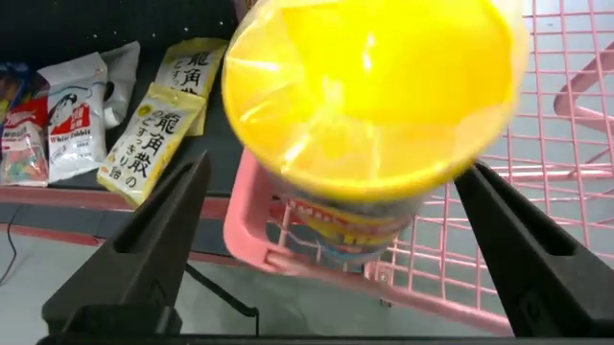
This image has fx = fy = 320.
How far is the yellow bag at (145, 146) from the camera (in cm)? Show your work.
True span ≈ 18.3 cm
Endpoints: (118, 193), (179, 92)
Apparent span = √((179 - 118)² + (193 - 92)²) = 118 px
Distance = focal length × true span / apparent span = 320 × 18.3 / 118 = 49.6 cm
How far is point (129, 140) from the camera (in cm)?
50.0
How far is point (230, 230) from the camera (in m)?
0.166
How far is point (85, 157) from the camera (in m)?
0.527
